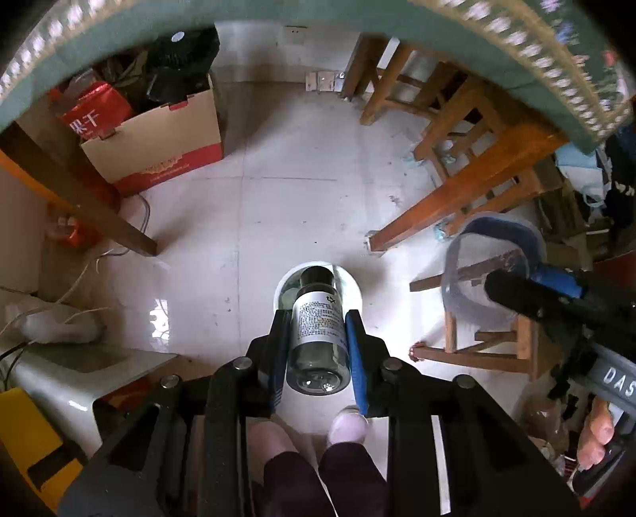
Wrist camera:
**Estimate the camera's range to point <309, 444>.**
~552mm

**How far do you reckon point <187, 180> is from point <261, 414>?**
~761mm

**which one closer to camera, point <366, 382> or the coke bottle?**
No coke bottle visible

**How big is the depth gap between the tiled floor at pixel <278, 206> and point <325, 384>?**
~603mm

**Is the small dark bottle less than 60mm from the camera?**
Nope

